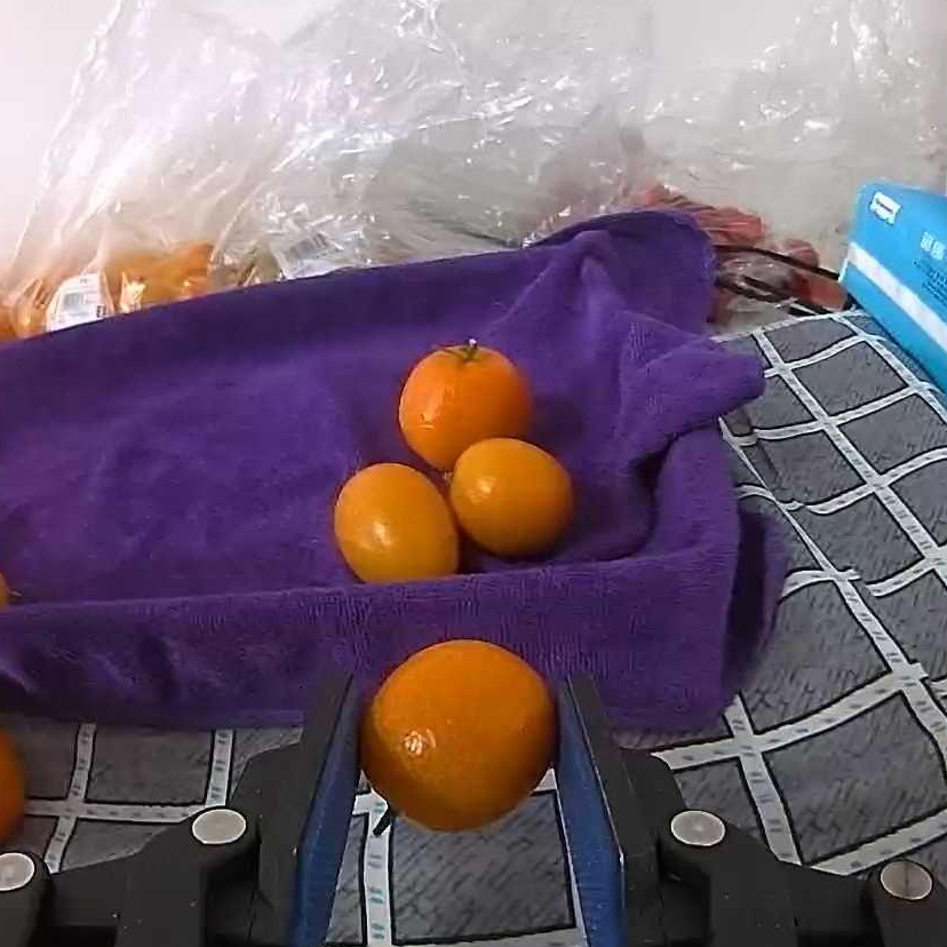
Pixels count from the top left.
To reach the large orange at 460,735, which vertical direction in the picture must the purple towel at 156,467 travel? down
Is the gripper opening of 0.07 m wide enough to fit around the large orange at 460,735? Yes or no? yes
As the image shows it, is the purple towel at 156,467 left or right of the large orange at 460,735? left
To get the large orange at 460,735 over to the purple towel at 156,467, would it have to move closer to the camera or farther from the camera? farther
